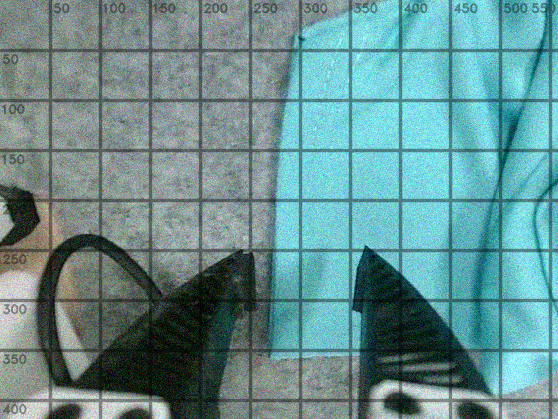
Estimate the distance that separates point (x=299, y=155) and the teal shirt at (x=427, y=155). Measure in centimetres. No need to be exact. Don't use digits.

four centimetres

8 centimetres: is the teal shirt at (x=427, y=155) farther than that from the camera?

yep

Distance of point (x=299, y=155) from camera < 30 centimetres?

yep

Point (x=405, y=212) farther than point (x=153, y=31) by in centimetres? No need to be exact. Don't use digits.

three centimetres

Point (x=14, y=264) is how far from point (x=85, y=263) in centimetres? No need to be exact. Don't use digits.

two centimetres

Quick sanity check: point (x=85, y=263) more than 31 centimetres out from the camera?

nope

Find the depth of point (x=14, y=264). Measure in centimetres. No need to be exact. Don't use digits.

thirteen centimetres

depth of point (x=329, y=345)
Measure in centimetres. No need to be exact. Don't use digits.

sixteen centimetres

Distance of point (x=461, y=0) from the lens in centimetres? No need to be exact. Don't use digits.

eleven centimetres

